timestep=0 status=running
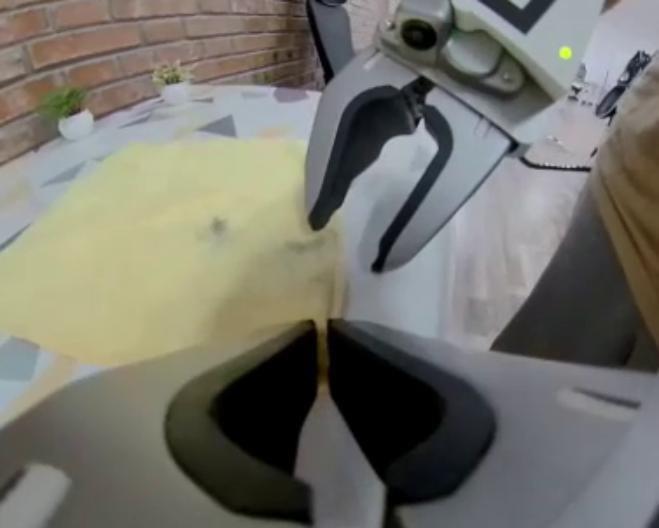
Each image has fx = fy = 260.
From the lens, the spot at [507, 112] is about 10 cm away.
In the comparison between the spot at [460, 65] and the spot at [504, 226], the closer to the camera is the spot at [460, 65].
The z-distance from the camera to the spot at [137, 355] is 13 cm.
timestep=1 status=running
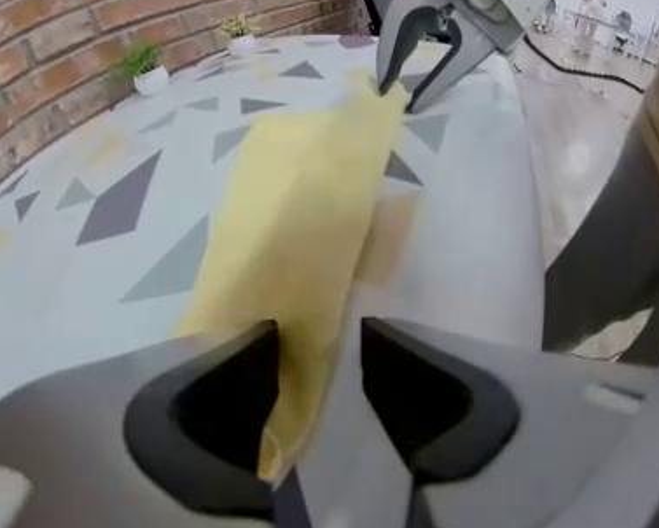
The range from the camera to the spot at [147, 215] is 17 cm.
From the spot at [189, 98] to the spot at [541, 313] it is 45 cm.
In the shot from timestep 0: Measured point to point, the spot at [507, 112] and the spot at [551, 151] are 320 cm apart.
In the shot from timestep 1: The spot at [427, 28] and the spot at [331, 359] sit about 29 cm from each other.
